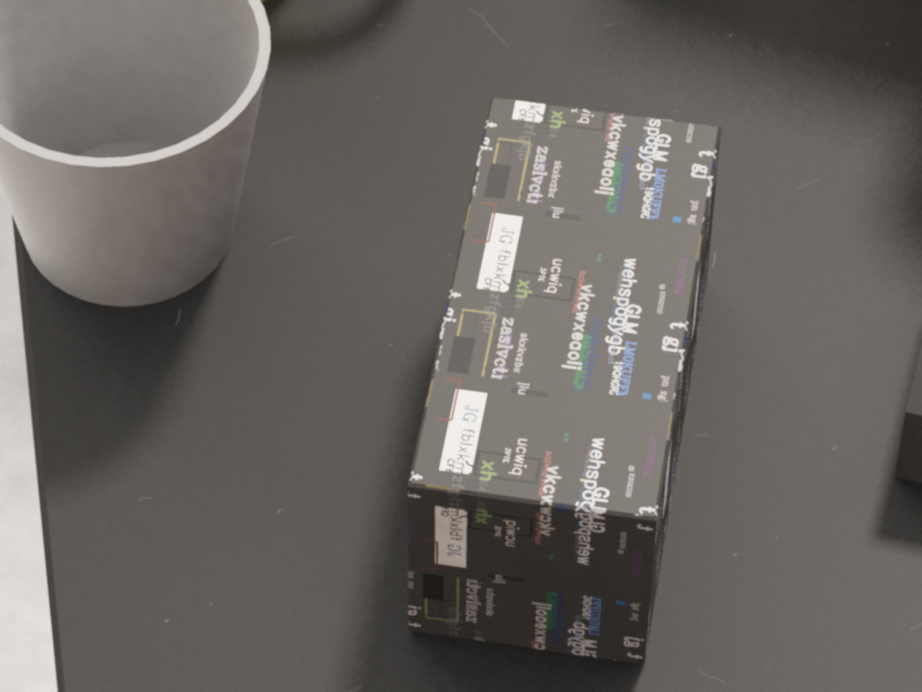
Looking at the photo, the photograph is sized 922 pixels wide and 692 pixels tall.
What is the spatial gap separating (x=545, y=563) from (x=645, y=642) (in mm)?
40

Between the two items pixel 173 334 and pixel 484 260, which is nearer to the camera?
pixel 484 260

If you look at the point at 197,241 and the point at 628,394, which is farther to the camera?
the point at 197,241

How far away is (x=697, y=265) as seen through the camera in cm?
100.1

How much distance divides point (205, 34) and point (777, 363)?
0.183 meters

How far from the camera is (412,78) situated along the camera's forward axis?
1.128m

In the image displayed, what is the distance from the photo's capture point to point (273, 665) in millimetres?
1004

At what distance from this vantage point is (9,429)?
2.156 m

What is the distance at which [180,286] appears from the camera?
3.526ft

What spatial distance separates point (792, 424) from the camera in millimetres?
1053

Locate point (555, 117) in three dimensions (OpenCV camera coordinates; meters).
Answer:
(0.025, -0.061, 1.031)

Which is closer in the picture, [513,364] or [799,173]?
[513,364]

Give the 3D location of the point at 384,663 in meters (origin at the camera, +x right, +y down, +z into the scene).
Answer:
(-0.020, 0.083, 1.005)

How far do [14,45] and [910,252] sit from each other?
0.258 metres

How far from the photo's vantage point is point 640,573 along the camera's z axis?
971 millimetres

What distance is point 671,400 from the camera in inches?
38.34

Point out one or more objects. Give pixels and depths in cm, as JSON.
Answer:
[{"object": "cup", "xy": [127, 108], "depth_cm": 109.9}]

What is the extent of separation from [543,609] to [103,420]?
0.142m
